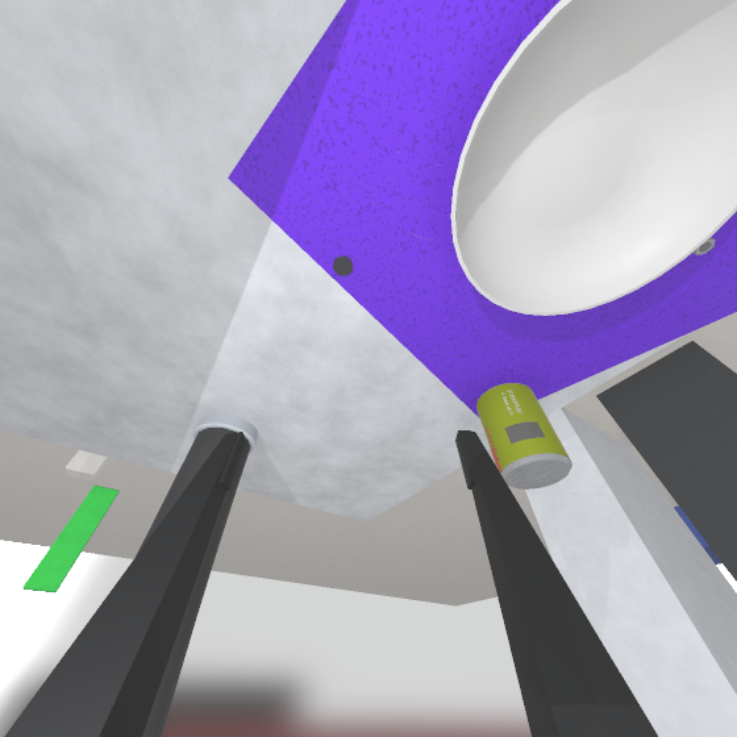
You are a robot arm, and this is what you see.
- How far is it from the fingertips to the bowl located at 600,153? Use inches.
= 10.7
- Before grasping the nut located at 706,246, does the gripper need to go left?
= no
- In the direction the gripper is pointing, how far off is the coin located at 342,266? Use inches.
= 7.7
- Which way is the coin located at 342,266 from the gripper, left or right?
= left
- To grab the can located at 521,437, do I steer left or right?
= right
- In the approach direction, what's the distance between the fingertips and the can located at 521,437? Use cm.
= 11.9
